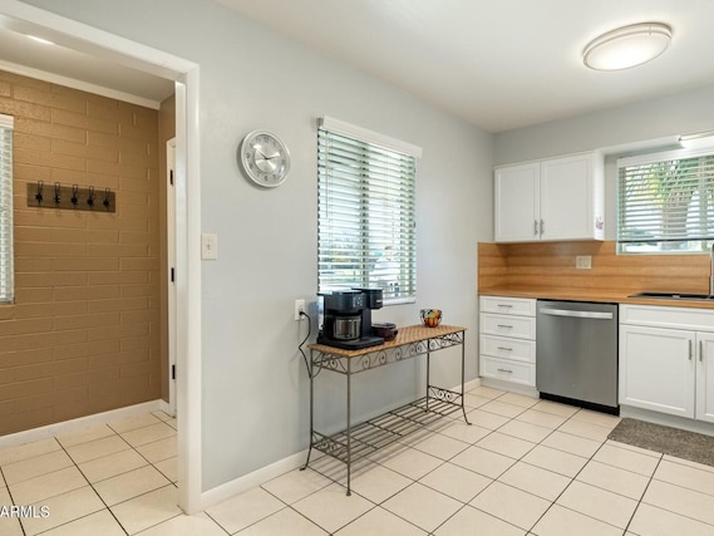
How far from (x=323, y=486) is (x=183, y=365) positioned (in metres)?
1.01

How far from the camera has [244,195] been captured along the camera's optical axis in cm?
221

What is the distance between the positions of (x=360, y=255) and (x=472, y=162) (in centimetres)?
181

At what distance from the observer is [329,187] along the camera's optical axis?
8.70 ft

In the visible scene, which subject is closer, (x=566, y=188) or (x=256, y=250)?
(x=256, y=250)

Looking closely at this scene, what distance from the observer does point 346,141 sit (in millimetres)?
2759

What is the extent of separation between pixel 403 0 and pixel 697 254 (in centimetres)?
312

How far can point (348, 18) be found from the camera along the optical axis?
223 centimetres

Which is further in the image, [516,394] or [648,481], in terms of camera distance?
[516,394]

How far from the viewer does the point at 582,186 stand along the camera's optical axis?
3.60m

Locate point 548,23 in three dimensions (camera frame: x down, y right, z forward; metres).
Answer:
(-1.36, 1.06, 2.26)

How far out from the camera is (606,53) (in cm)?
242

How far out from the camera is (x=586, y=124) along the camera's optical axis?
3610 mm

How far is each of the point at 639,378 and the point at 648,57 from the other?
7.30ft

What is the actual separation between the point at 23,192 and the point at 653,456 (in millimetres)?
4455

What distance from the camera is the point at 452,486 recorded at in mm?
2239

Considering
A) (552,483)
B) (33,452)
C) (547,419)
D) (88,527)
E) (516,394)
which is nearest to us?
(88,527)

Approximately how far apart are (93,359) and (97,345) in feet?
0.34

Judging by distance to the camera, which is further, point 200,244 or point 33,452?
point 33,452

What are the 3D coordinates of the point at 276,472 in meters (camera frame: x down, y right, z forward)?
(1.17, -0.46, 2.36)

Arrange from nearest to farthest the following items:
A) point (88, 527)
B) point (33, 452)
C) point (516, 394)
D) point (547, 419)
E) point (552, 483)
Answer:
point (88, 527) < point (552, 483) < point (33, 452) < point (547, 419) < point (516, 394)

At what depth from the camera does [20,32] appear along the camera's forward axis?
5.41 feet

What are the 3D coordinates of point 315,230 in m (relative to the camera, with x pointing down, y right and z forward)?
(-0.24, -0.26, 2.56)
